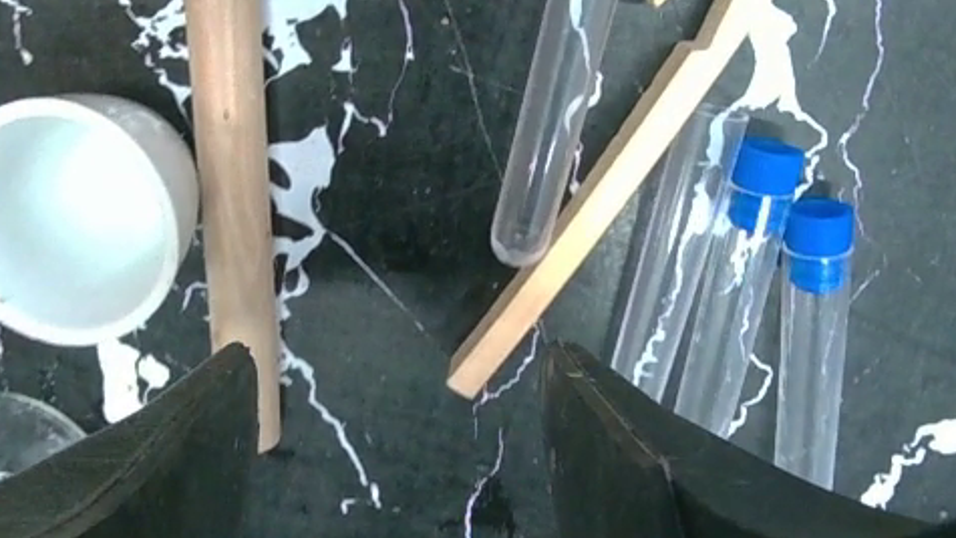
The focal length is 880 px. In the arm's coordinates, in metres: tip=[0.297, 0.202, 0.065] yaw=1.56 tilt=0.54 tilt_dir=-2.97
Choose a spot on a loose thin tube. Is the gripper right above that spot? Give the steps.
Loose thin tube: at (562, 77)
Where the gripper would land: (394, 256)
Offset right in the image ≈ 0.034 m
Offset up in the image ≈ 0.040 m
Image right, in the arm's axes = (cos(yaw), sin(yaw)) = (cos(1.56), sin(1.56)) = (0.011, 1.000)
Image up, in the arm's axes = (-sin(yaw), cos(yaw)) = (-1.000, 0.011)
Move = offset right × image right + offset up × image up = 0.034 × (0.011, 1.000) + 0.040 × (-1.000, 0.011) = (-0.040, 0.034) m
Goal = tip + move = (0.297, 0.202) + (-0.040, 0.034) = (0.257, 0.236) m
Distance to move = √((-0.040)² + 0.034²) = 0.052 m
Lined up (within 0.02 m)? 0.052 ≥ 0.02, so no
